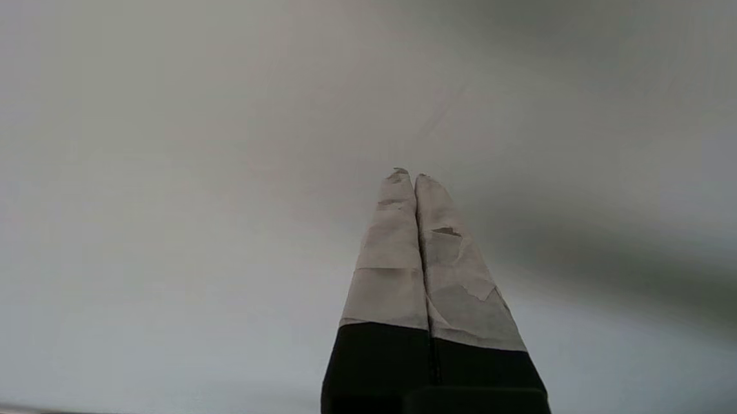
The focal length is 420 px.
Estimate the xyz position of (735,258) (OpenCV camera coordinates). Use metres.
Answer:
(0.325, 0.046, 0.359)

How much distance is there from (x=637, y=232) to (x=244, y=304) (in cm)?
36.6

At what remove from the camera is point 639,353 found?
1.578 feet

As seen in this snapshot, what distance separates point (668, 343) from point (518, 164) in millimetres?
341

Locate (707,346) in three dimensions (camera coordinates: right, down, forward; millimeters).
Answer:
(393, 162, 471)

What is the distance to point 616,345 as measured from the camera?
1.528ft

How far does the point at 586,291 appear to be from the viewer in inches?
15.37

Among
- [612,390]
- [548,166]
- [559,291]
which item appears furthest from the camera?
[612,390]

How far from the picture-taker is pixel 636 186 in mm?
306

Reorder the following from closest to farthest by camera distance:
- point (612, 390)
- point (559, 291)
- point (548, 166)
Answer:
1. point (548, 166)
2. point (559, 291)
3. point (612, 390)

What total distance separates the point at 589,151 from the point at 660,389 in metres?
0.457

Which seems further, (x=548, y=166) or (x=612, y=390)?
(x=612, y=390)

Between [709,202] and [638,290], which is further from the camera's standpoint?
[638,290]

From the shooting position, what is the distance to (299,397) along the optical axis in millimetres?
532

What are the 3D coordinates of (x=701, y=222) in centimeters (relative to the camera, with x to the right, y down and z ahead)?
(26.8, 1.2, 32.8)

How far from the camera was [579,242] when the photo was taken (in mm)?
344

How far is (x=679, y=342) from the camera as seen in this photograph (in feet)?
1.513

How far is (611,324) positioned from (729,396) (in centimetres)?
31.1

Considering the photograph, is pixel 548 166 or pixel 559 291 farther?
pixel 559 291

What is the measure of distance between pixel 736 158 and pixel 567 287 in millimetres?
164

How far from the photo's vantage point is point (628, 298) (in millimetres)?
401

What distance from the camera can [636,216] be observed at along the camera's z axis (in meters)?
0.325

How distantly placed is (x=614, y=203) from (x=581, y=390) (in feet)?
1.107
